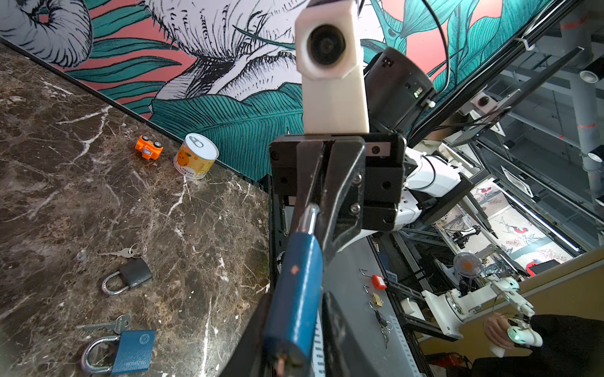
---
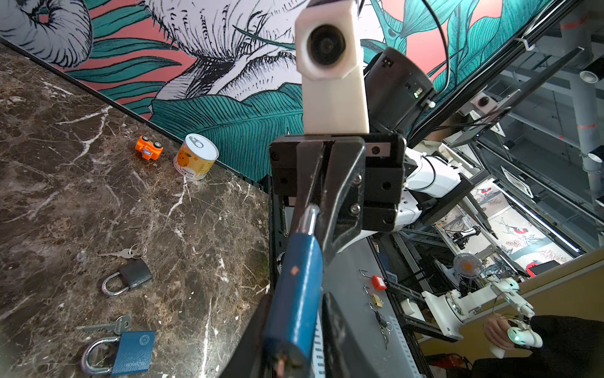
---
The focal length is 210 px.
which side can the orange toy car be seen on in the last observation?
Left
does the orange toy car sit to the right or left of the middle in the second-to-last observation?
Left
